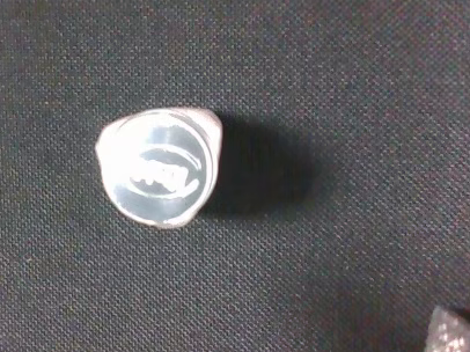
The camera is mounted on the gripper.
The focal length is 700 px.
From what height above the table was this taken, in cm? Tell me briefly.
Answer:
The camera is 28.0 centimetres above the table.
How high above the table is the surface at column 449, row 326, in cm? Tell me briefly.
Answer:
The surface at column 449, row 326 is 17.1 centimetres above the table.
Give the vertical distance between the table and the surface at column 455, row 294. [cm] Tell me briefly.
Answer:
Relative to the table, the height of the surface at column 455, row 294 is 0.0 centimetres.
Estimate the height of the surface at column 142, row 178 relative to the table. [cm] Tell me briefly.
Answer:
Measured up from the table, the surface at column 142, row 178 is at 8.6 centimetres.
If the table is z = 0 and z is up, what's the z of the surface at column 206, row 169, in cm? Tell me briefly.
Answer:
The surface at column 206, row 169 is 8.6 centimetres above the table.
